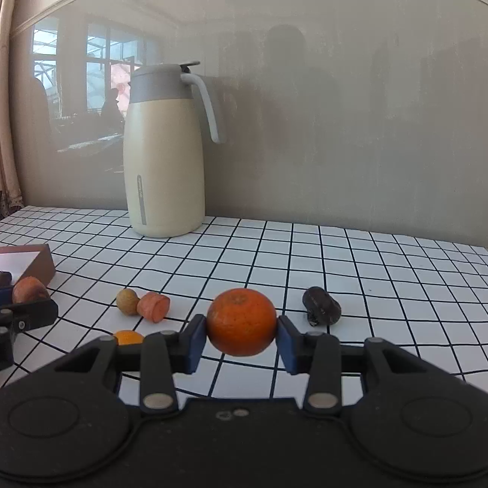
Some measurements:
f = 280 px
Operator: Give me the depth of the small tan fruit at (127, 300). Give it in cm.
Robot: 26.4
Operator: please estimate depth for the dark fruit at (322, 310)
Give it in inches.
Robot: 9.7
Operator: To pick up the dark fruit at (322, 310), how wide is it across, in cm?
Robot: 3.0
